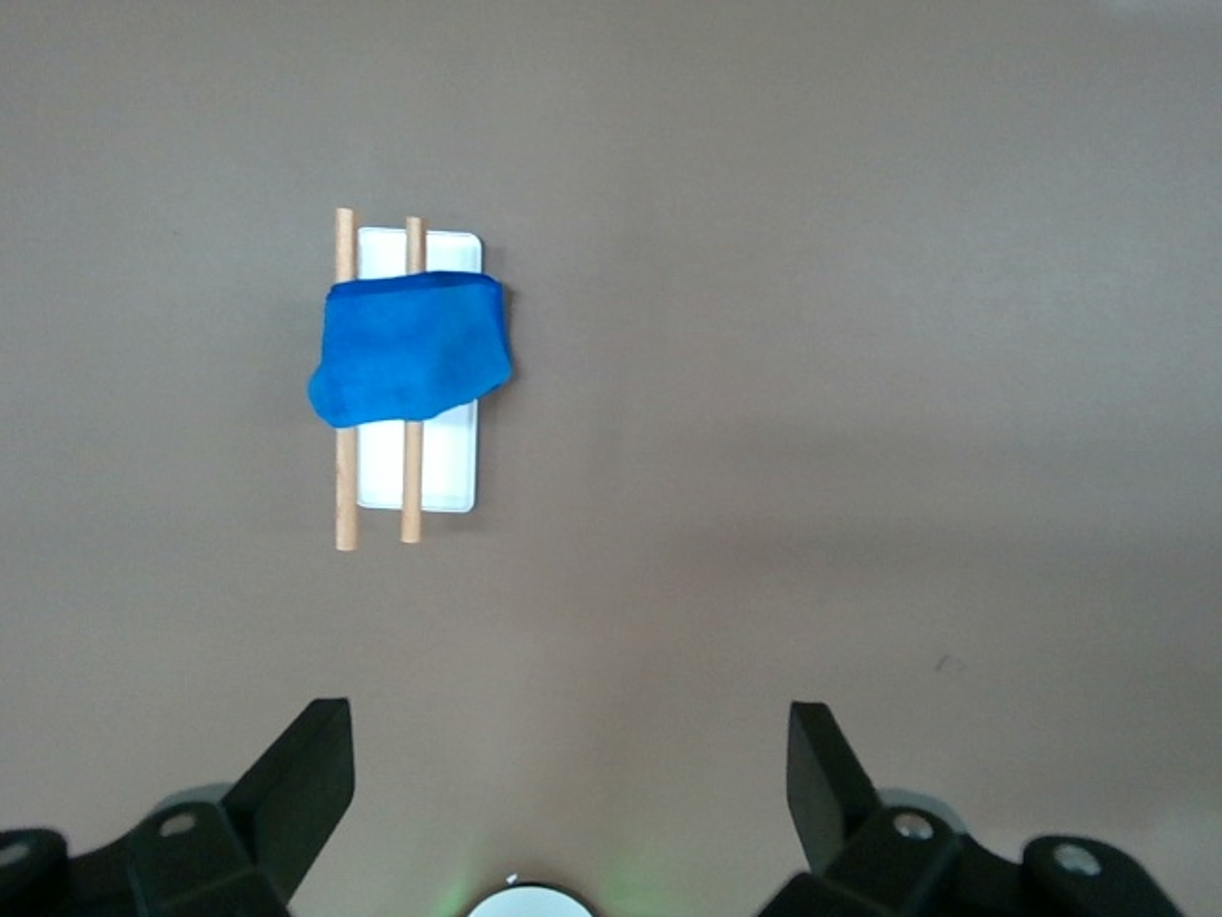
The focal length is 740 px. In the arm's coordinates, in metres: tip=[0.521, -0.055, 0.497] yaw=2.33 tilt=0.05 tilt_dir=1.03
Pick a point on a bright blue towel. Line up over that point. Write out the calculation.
Bright blue towel: pixel (411, 348)
Going straight down, the gripper lands at: (598, 461)
Offset right in the image ≈ -0.129 m
Offset up in the image ≈ 0.099 m
Image right, in the arm's axes = (cos(yaw), sin(yaw)) = (cos(2.33), sin(2.33)) = (-0.688, 0.725)
Image up, in the arm's axes = (-sin(yaw), cos(yaw)) = (-0.725, -0.688)
Move = offset right · image right + offset up · image up = -0.129 · (-0.688, 0.725) + 0.099 · (-0.725, -0.688) = (0.017, -0.162) m
Target = tip + move = (0.521, -0.055) + (0.017, -0.162) = (0.538, -0.217) m
Distance to move = √(0.017² + (-0.162)²) = 0.163 m
Lined up to begin with (within 0.02 m)? 0.163 ≥ 0.02, so no
